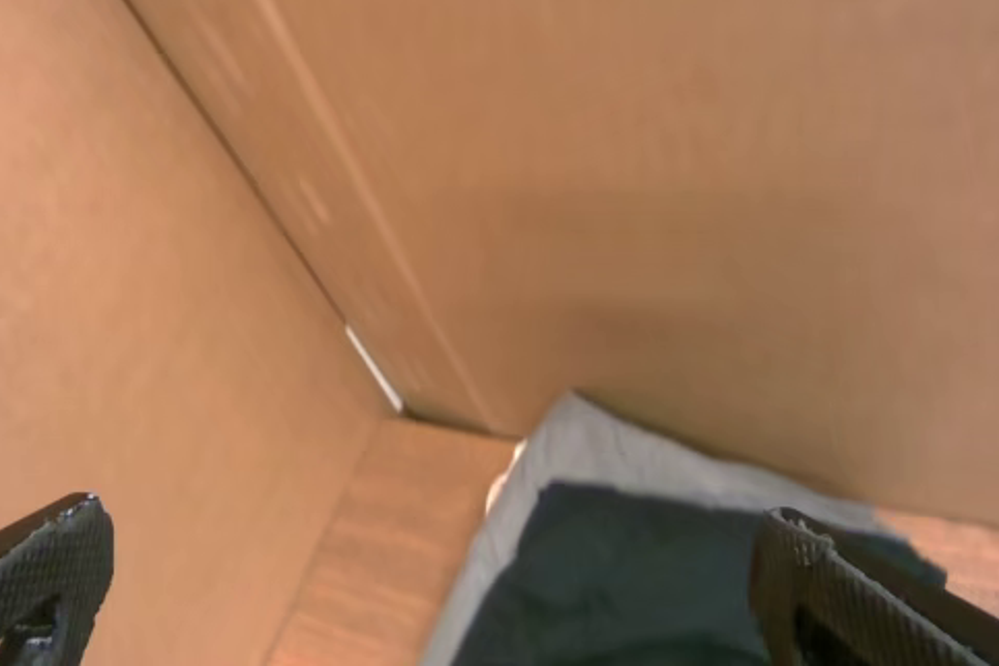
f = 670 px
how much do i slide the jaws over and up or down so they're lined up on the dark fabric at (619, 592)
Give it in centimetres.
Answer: right 10.8 / down 25.7
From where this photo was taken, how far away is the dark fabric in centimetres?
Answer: 39.3
